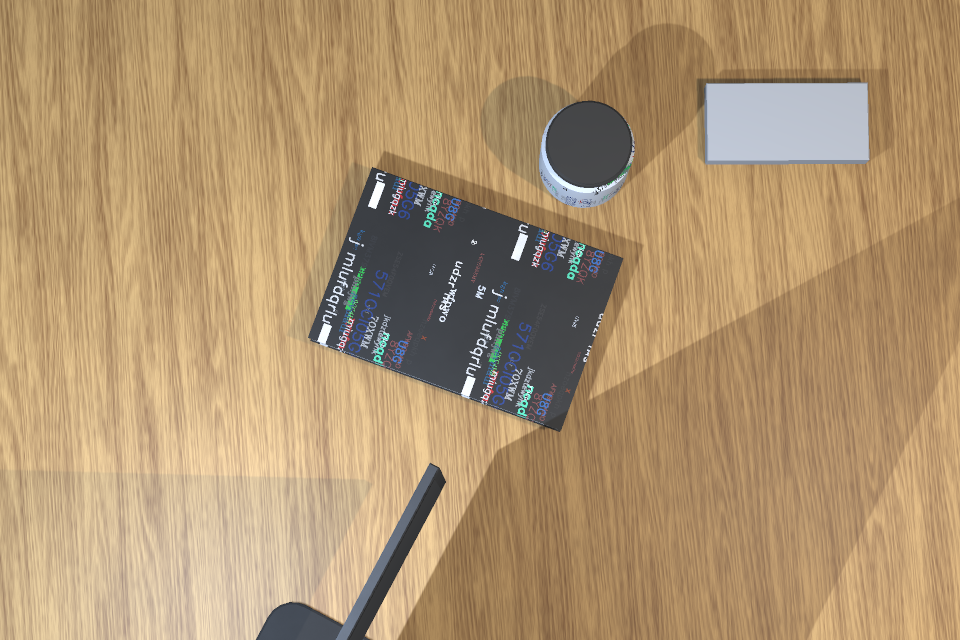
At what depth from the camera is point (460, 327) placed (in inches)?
79.73

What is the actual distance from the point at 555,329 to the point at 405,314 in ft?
0.454

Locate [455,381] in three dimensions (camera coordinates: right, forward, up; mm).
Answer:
(-22, 2020, -56)

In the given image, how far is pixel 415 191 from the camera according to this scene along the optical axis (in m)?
2.038

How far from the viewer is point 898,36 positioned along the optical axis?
2085mm

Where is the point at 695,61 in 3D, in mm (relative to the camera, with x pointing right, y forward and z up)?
(203, 2083, 244)

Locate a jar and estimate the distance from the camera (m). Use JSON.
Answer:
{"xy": [586, 154], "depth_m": 1.960}

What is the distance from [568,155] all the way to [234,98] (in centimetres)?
33.8

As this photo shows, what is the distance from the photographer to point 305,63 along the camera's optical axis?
2.082m

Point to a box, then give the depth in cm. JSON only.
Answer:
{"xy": [786, 123], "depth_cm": 205.3}

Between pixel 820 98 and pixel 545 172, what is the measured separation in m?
0.272

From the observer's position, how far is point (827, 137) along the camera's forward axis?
6.732 ft

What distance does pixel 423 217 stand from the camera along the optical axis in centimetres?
203.6

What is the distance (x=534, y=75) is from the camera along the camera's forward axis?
2.081 metres

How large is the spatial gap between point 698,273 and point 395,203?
0.953ft

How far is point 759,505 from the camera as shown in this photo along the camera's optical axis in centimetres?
203.9
